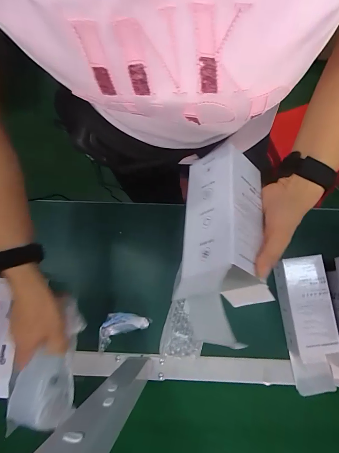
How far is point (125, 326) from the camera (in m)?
0.50
